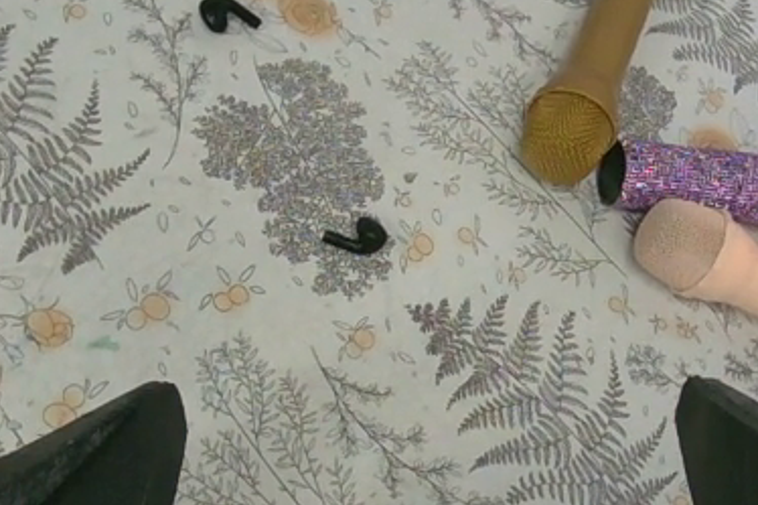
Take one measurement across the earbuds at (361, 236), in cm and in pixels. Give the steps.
Real size ≈ 3.1 cm
Opposite edges: (323, 236), (388, 236)
Size in the image = 388 - 323 = 65 px
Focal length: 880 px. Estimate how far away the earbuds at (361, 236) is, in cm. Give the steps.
Depth = focal length * real size / size in the image = 880 * 3.1 / 65 = 42.0 cm
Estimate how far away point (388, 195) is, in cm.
44.3
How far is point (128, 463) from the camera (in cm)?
12.3
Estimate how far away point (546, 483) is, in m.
0.415
